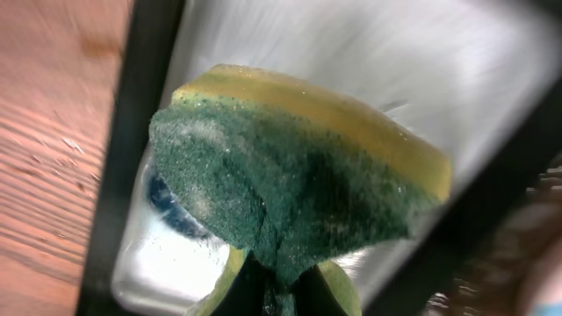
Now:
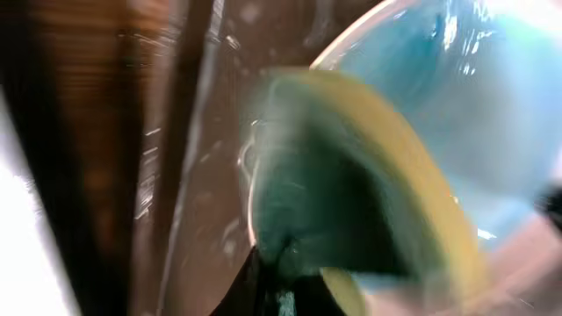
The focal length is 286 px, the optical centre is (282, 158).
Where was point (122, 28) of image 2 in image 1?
[541, 117]
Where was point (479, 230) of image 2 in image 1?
out of view
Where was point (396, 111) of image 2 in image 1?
out of view
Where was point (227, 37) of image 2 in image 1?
out of view
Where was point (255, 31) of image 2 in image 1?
out of view
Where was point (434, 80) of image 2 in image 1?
out of view
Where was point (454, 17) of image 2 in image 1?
out of view
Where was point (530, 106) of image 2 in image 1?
out of view
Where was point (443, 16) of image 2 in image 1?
out of view
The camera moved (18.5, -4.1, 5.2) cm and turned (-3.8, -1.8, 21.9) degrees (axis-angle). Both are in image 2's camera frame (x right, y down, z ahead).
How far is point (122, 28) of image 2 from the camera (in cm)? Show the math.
Same point in image 1: (541, 117)
Lens distortion: small
Corrected for the turn = (541, 117) rotated by (3.8, 1.8, -21.9) degrees = (524, -5)
Parallax in x = 524 - 122 = 402 px
Pixels from centre = 524 - 282 = 242 px
Depth = (focal length × move right - pixels from centre × move ahead) / parallax = (286 × 18.5 - 242 × 5.2) / 402 = (5291 - 1258.4) / 402 = 4032.6 / 402 = 10.0 cm
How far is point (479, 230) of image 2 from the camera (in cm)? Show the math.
Same point in image 1: out of view, so can't triangulate
Depth by eye ≈ 16.3 cm
